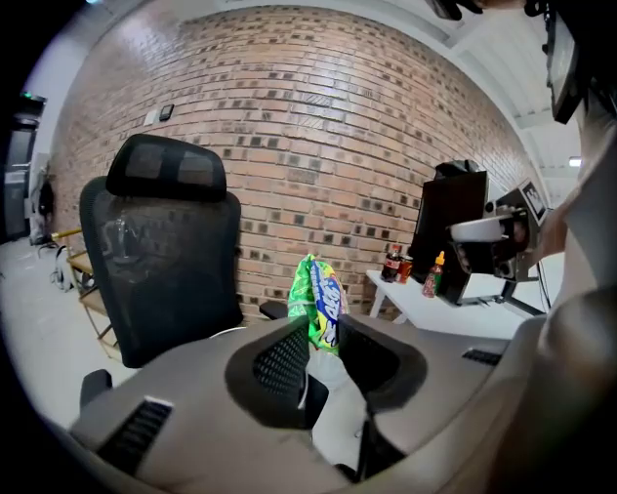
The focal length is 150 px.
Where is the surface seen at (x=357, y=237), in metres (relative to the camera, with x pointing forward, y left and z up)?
(0.627, -0.217, 0.041)

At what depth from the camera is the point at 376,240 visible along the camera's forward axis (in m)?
0.633

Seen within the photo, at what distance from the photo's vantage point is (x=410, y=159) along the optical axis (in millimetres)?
538

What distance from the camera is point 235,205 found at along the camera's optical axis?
516 mm

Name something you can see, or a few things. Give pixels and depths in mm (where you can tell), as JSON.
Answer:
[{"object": "blue label", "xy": [318, 294], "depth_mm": 111}, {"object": "black mesh office chair", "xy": [162, 240]}]

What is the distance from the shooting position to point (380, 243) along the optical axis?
2.088ft

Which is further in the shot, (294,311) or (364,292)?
(364,292)

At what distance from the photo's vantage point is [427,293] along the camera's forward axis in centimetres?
43.8

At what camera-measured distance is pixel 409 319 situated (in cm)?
33.7

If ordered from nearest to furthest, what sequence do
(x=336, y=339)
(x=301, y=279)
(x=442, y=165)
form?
(x=336, y=339)
(x=301, y=279)
(x=442, y=165)

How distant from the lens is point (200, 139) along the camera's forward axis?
48.7 centimetres

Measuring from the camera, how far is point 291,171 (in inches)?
21.60

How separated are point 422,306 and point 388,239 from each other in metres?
0.338

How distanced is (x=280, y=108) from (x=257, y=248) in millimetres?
610

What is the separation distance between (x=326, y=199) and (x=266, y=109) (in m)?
0.475

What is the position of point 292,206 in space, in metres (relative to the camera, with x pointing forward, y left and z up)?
(0.585, 0.066, 0.165)

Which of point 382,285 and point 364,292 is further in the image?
point 364,292

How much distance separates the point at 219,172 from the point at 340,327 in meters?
0.512
